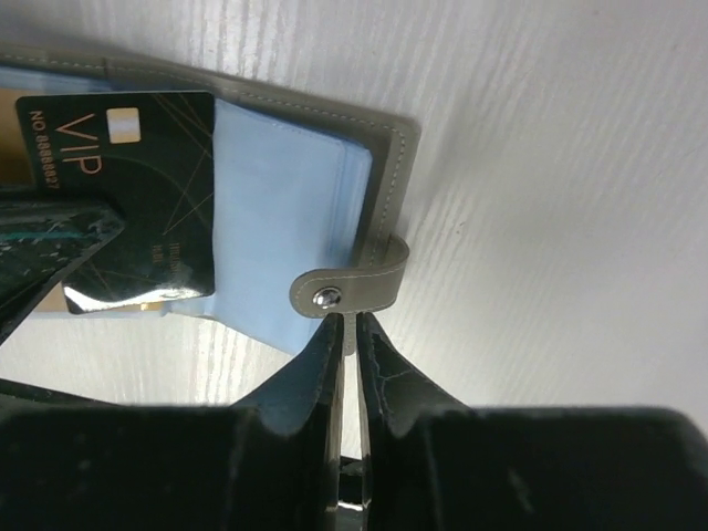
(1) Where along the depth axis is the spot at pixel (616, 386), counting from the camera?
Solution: 20.7 cm or so.
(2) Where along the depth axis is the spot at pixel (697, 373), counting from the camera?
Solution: 19.8 cm or so.
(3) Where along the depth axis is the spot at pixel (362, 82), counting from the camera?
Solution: 15.0 cm or so.
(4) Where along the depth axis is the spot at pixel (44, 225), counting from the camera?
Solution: 14.3 cm or so.
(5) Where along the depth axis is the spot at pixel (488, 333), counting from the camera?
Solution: 19.9 cm or so.
